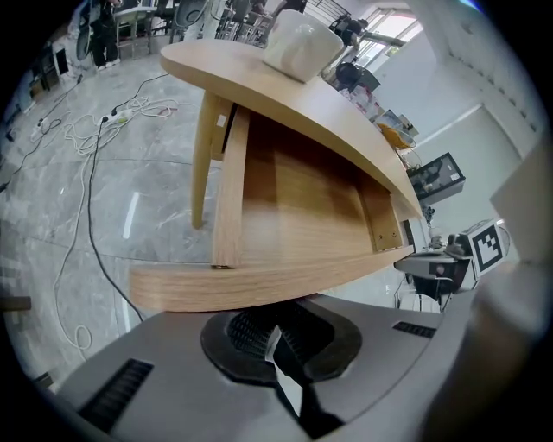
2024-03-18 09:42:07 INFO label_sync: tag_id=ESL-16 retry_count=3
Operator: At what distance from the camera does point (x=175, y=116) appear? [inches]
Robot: About 20.6 inches.
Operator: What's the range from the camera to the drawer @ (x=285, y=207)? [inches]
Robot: About 7.3 inches.
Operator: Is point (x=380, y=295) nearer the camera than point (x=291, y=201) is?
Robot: No.
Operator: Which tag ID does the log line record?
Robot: The log line records the tag ID ESL-16.
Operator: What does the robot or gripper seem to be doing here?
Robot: It seems to be opening or closing the drawer of a small wooden table.
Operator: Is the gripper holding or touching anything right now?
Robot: It seems to be at the front edge of the open wooden drawer, though its grip on it isn't clearly visible.
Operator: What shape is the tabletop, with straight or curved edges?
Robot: Rounded, with curved edges
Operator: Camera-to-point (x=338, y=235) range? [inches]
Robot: About 8.7 inches.
